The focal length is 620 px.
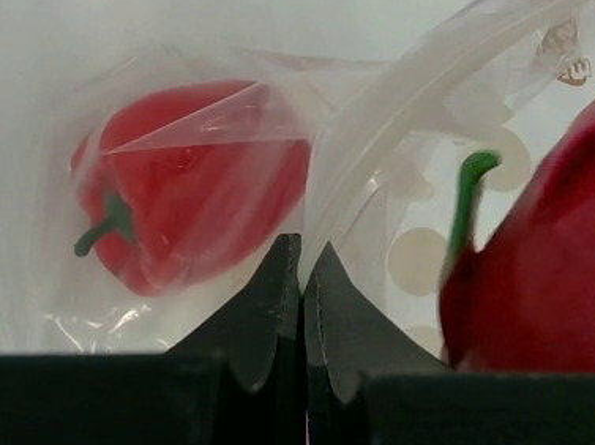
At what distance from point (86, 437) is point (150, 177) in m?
0.224

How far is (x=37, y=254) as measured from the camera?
0.250 meters

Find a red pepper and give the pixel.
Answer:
(190,186)

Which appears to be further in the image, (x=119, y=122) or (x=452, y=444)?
(x=119, y=122)

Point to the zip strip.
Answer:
[417,84]

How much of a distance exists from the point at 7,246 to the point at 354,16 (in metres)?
0.203

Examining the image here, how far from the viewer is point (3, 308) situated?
244mm

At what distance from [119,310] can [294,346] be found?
0.190 m

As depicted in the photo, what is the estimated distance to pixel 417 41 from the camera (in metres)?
0.340

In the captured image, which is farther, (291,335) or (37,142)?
(37,142)

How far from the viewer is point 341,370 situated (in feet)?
0.249

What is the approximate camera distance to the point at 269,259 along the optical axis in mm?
129

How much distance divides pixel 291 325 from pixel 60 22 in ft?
0.692

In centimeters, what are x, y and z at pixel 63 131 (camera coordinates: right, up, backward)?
(-9.7, 3.8, -25.4)

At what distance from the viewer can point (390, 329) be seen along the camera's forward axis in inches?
3.66

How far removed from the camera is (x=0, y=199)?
0.798ft

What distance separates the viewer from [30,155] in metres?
0.248

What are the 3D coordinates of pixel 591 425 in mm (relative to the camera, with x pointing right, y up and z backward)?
(15, -11, -33)

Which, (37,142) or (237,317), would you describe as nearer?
(237,317)
